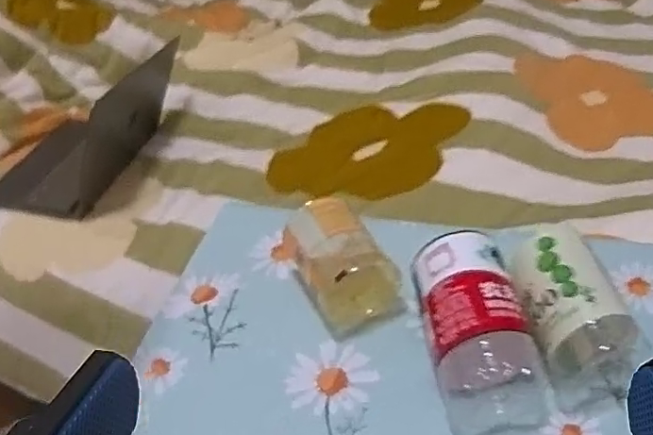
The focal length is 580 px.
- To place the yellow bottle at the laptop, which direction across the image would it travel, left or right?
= left
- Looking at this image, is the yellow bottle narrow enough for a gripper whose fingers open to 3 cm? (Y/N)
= N
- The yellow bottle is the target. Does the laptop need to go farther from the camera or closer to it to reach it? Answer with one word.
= closer
